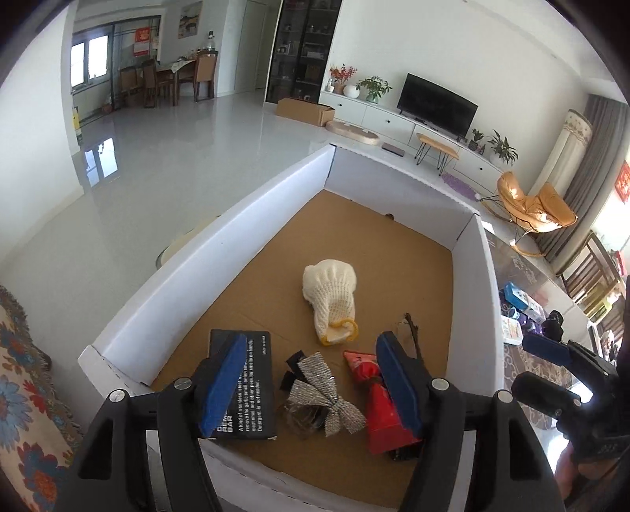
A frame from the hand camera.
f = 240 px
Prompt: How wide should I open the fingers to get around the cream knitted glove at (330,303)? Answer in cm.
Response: 5.2cm

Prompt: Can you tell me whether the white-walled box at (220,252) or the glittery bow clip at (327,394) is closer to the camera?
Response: the glittery bow clip

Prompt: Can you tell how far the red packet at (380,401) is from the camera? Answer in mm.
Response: 190mm

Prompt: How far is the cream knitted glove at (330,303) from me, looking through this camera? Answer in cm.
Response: 26.7cm

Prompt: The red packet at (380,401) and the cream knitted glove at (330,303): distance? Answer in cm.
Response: 12.0cm

